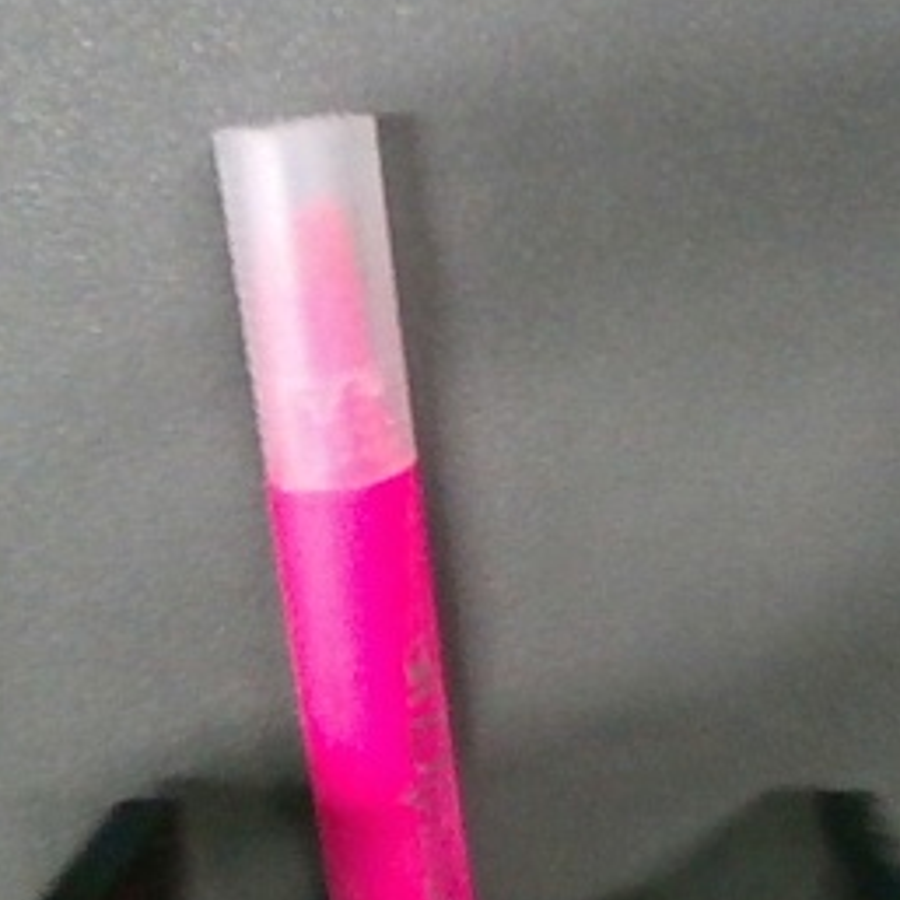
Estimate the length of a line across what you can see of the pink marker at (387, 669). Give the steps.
Actual size ≈ 1.5 cm
Edge pixels: (299, 682), (437, 662)
Size in the image = sqrt((437 - 299)^2 + (682 - 662)^2) = 139 px
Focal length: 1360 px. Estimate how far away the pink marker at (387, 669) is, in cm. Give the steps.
Distance from the camera = focal length * actual size / size in the image = 1360 * 1.5 / 139 = 14.7 cm
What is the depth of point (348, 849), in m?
0.15
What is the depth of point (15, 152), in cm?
13.8
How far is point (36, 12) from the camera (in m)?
0.14
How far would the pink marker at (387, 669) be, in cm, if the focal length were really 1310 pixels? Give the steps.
Distance from the camera = focal length * actual size / size in the image = 1310 * 1.5 / 139 = 14.1 cm
